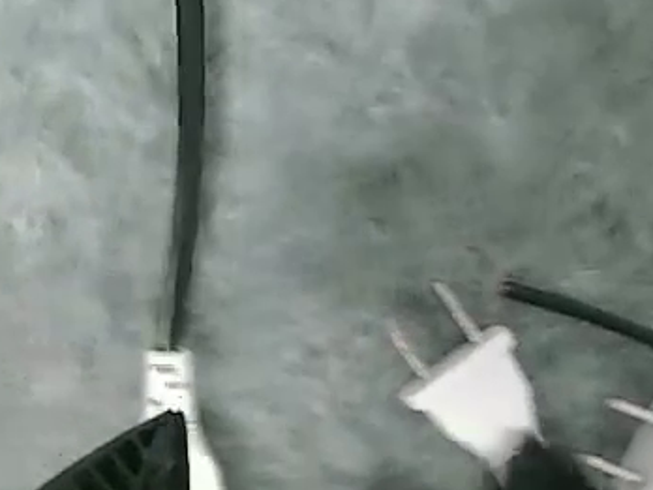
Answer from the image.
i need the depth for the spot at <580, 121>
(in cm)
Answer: approx. 18.0 centimetres
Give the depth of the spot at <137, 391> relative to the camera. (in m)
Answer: approx. 0.179 metres
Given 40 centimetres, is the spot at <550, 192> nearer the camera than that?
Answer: yes
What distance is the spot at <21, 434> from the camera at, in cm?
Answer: approx. 17.8 centimetres
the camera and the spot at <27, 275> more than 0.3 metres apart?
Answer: no
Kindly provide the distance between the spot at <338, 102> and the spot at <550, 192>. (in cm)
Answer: approx. 4.7 centimetres
